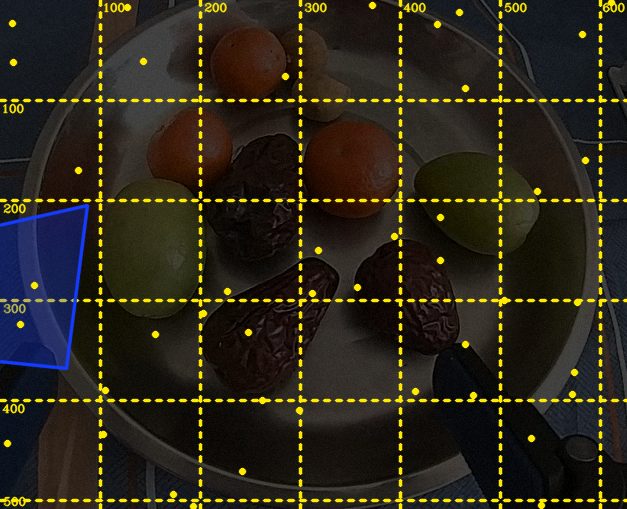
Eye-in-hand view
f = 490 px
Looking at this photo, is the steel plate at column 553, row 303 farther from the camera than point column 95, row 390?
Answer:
Yes
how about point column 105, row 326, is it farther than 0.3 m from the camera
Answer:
No
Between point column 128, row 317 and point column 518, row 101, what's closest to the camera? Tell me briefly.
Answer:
Point column 128, row 317, I think.
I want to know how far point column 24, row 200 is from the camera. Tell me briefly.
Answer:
0.159 m, roughly.
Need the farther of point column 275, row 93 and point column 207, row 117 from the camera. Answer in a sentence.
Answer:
My answer is point column 275, row 93.
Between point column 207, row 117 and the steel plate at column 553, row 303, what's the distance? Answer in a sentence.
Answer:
I get 0.156 m.
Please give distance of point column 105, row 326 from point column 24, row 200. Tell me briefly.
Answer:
Best guess: 0.058 m.
